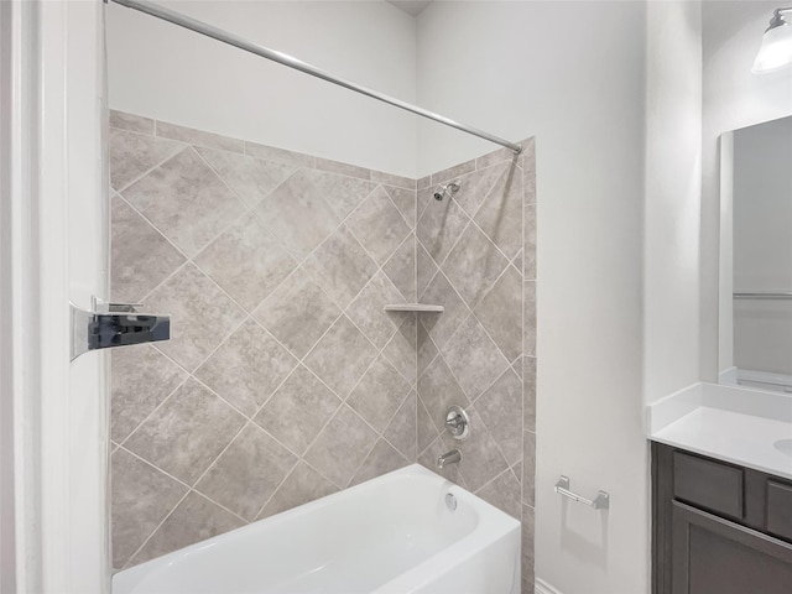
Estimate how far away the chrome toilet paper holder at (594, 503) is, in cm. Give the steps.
Opposite edges: (554, 483), (609, 504)
Actual size ~ 20.4 cm
Size in the image = sqrt((609 - 554)**2 + (504 - 483)**2) = 59 px
Focal length ~ 380 px
Distance = focal length * actual size / size in the image = 380 * 20.4 / 59 = 131.4 cm
